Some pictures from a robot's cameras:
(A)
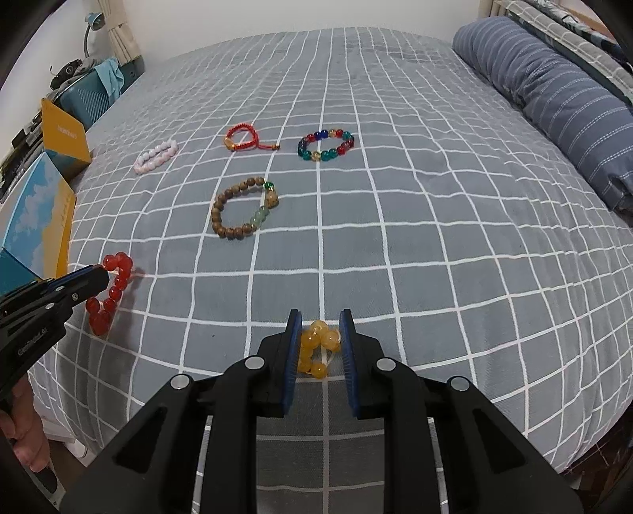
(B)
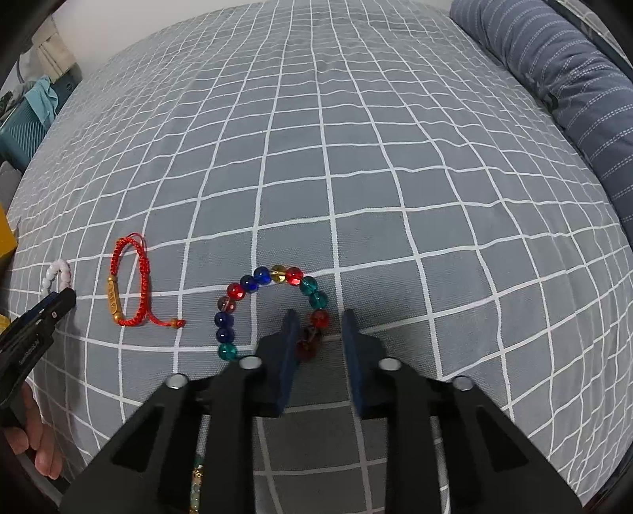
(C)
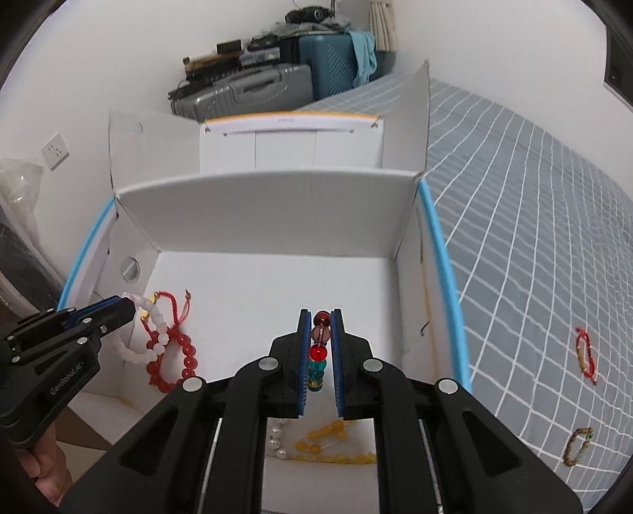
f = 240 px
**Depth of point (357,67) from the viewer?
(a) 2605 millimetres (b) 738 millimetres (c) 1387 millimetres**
b

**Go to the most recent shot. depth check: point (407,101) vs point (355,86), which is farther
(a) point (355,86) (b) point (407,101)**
a

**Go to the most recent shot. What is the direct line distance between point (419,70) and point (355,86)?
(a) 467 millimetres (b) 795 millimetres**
b

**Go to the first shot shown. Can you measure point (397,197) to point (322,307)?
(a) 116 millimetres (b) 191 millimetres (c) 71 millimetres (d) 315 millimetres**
a

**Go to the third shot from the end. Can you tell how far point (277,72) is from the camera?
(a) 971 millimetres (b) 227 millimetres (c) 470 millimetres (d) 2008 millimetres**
c

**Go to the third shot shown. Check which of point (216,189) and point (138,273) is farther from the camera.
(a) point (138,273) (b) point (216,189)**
a

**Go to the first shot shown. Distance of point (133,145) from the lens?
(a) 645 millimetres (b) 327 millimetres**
b

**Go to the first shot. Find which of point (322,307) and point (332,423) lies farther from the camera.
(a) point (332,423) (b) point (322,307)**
b

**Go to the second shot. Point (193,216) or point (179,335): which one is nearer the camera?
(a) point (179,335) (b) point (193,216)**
a

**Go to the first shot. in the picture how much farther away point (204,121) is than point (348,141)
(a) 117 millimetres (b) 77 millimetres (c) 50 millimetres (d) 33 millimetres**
b

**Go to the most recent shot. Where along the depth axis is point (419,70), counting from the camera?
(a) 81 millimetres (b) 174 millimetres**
b

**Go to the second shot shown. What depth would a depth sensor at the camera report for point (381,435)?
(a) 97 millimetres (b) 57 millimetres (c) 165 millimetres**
a

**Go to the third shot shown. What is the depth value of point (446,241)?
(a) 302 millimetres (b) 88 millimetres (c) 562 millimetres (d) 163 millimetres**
a

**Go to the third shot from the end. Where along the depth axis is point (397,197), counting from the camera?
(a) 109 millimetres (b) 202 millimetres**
b

